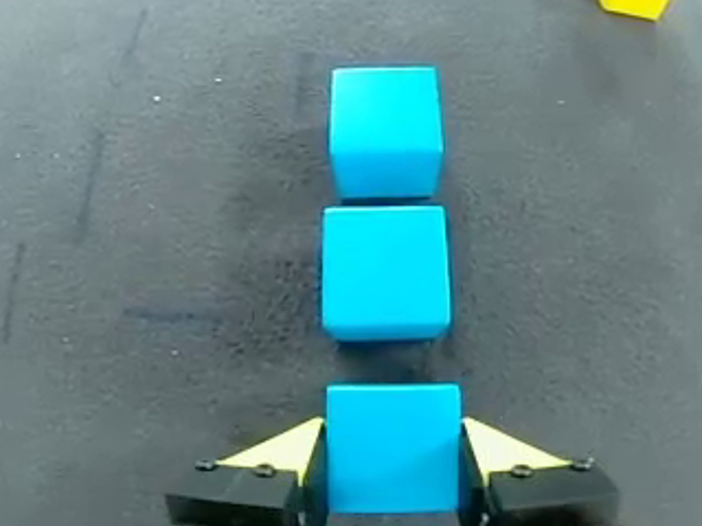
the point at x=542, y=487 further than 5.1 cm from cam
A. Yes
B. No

A

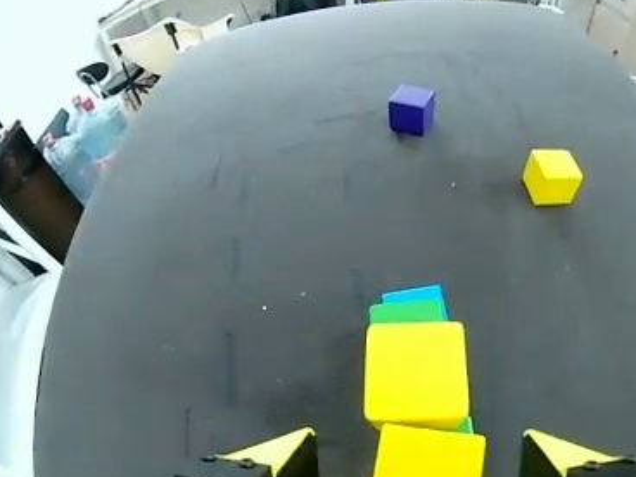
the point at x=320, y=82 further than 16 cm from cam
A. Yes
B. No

A

